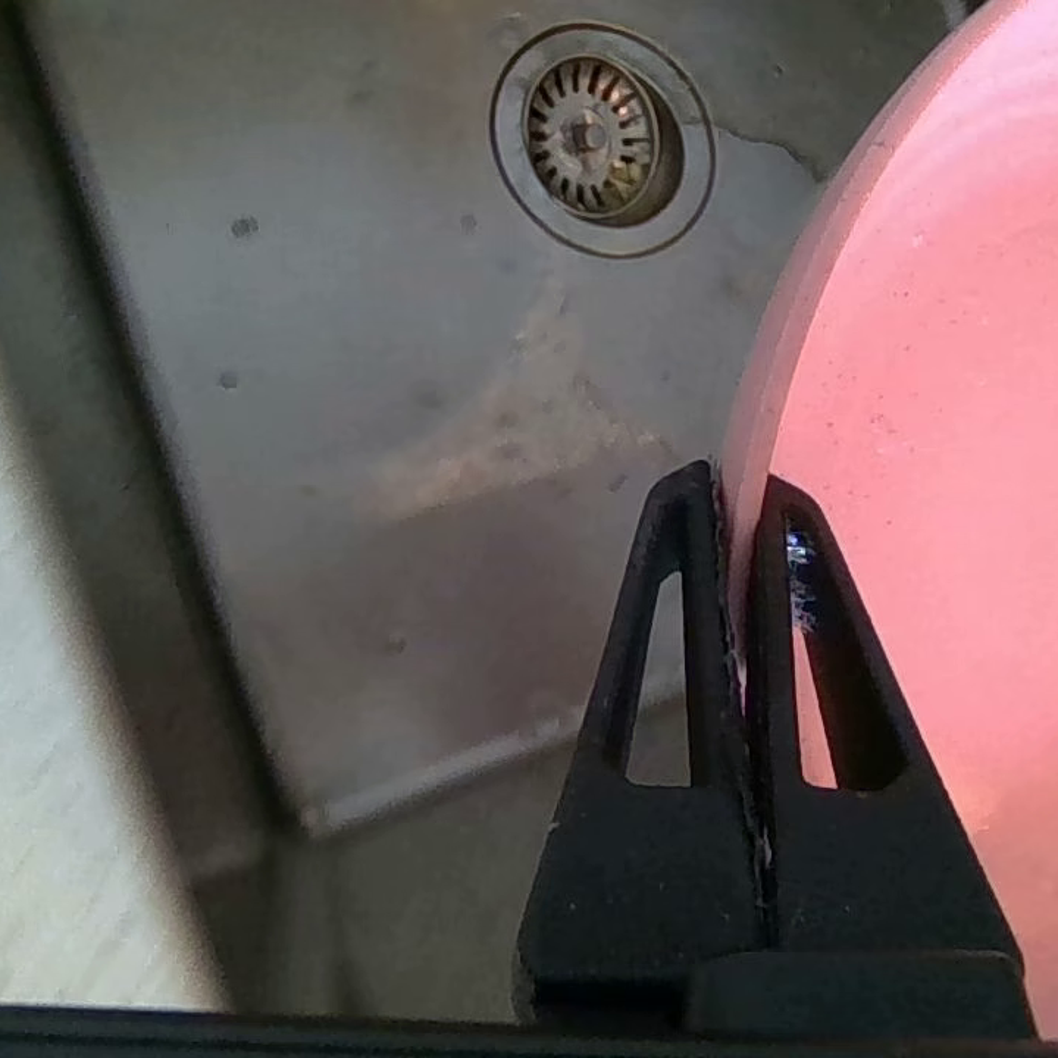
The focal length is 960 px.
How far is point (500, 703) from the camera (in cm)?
41.2
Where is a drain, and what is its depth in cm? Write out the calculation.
Location: (601, 122)
Edge pixels: (516, 54), (688, 226)
Span in the image = √((688 − 516)² + (226 − 54)²) = 243 px
Physical span ≈ 11.0 cm
Depth = focal length × physical span ÷ span in the image = 960 × 11.0 ÷ 243 = 43.5 cm
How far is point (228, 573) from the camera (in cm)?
37.2
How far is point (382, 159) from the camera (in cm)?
40.9
